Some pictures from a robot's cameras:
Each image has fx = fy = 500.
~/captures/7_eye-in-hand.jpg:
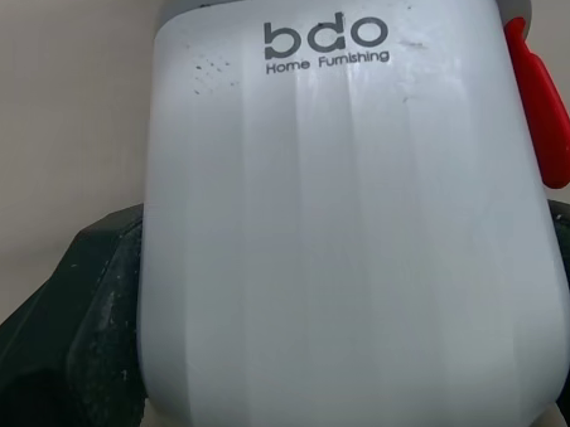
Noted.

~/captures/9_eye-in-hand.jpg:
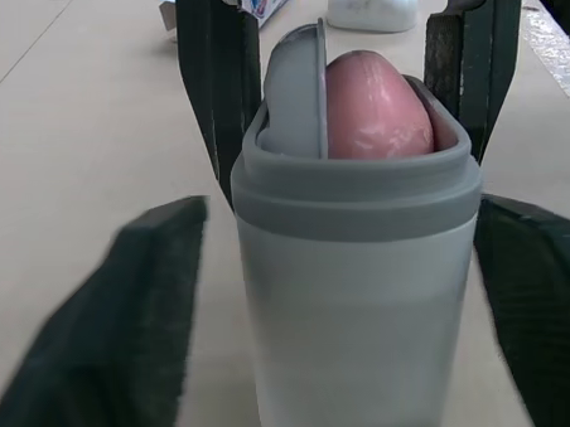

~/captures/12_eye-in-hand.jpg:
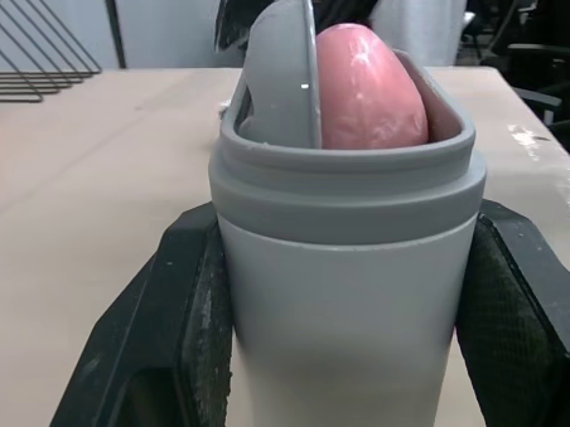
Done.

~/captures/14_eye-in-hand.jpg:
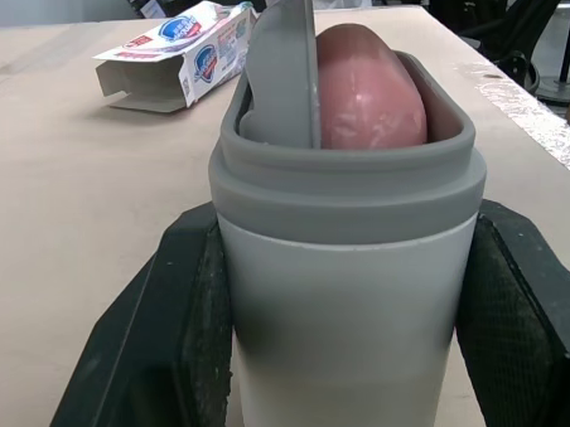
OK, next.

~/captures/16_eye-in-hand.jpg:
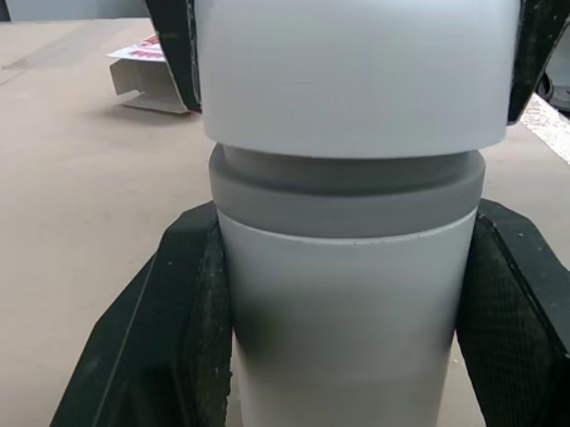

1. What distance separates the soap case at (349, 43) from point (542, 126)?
11 inches.
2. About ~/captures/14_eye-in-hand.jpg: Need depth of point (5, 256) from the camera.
8 inches.
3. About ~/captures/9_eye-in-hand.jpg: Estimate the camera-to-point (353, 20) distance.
14 inches.
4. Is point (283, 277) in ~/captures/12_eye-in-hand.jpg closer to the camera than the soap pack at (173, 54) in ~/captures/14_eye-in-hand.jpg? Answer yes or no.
Yes.
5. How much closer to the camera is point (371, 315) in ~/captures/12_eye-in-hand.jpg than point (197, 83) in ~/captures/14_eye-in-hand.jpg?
10 inches.
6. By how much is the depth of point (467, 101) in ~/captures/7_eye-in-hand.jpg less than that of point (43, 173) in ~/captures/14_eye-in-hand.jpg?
7 inches.
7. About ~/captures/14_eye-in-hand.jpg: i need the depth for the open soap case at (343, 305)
3 inches.
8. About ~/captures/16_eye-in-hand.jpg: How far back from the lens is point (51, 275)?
7 inches.
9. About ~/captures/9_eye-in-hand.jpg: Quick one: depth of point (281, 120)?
3 inches.
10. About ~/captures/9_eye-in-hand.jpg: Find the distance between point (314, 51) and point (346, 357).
2 inches.
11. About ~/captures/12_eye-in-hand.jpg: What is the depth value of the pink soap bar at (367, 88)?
3 inches.
